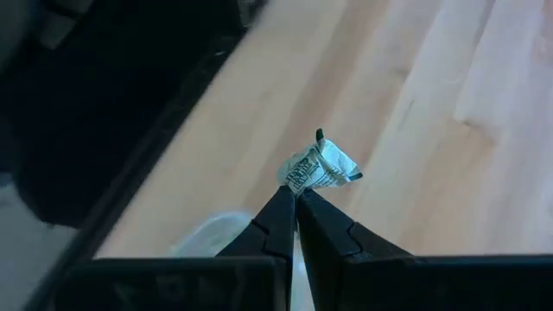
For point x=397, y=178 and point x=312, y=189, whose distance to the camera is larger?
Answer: point x=397, y=178
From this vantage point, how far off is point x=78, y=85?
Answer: about 388 mm
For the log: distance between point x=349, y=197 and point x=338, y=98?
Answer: about 81 mm
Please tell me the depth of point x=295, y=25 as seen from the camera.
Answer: about 248 mm
